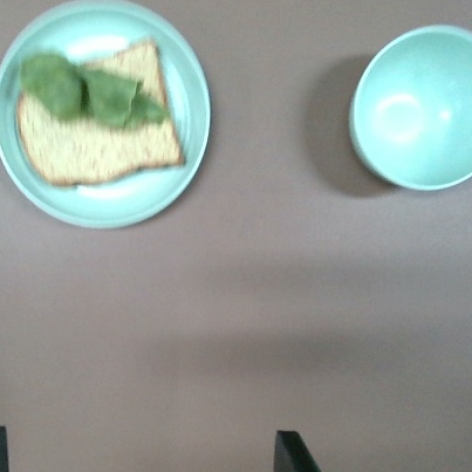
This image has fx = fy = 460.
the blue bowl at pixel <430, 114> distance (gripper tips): 42.9cm
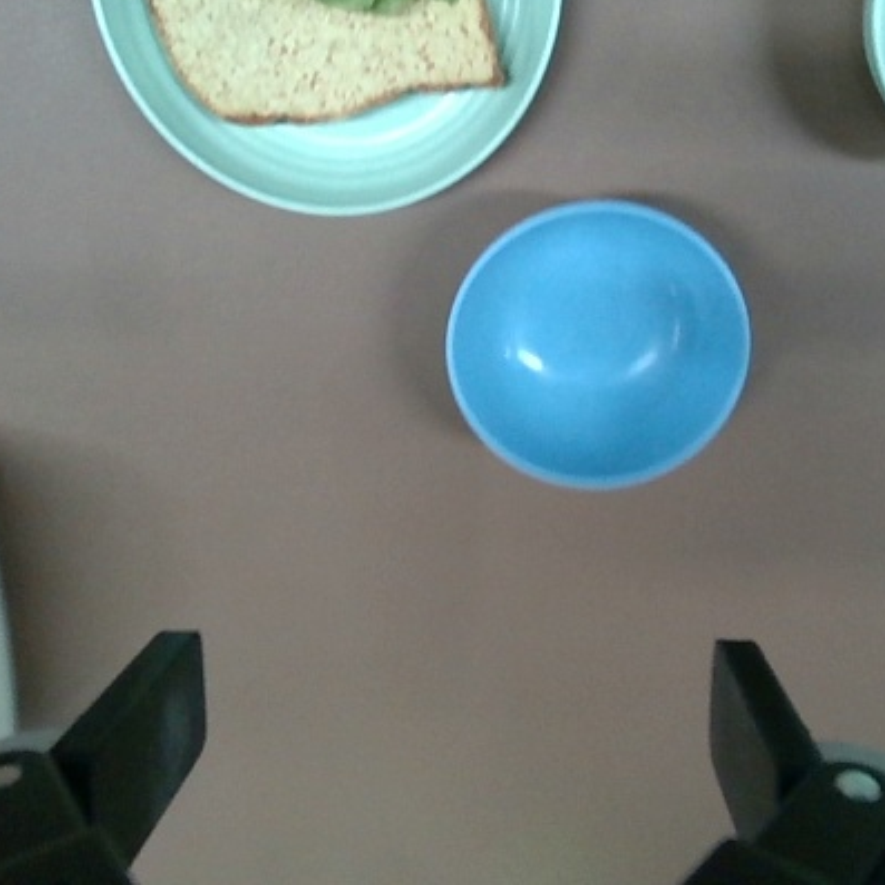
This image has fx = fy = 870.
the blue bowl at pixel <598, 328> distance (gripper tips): 28.1cm
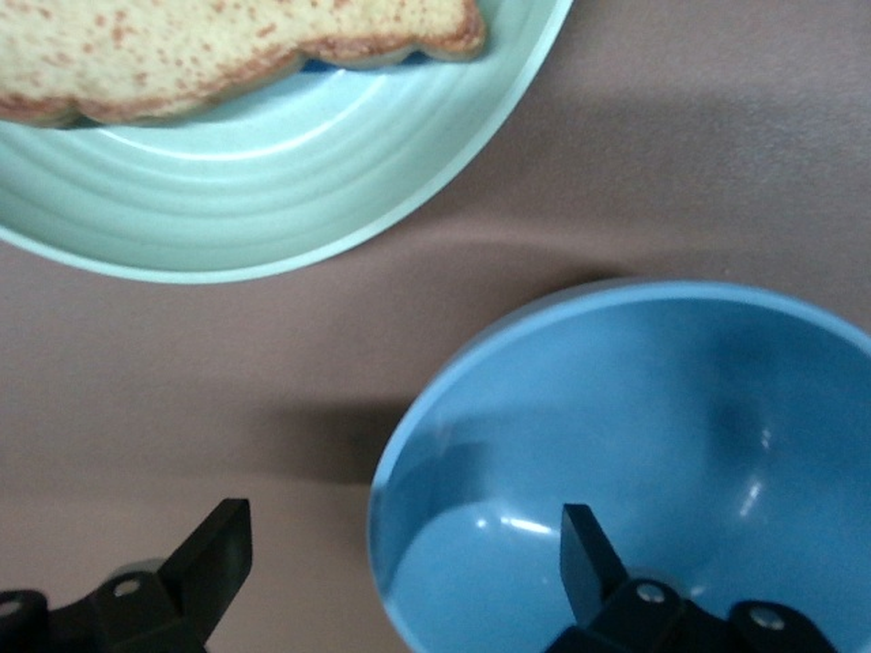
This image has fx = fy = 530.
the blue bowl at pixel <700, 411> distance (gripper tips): 9.8cm
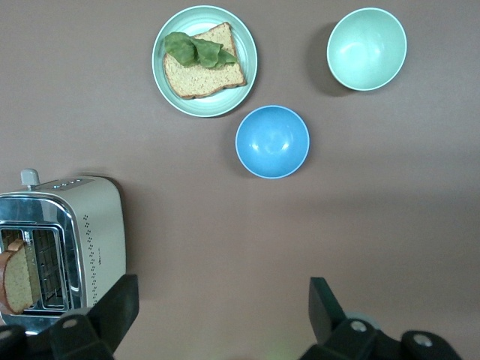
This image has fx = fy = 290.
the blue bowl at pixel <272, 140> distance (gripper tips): 44.3cm
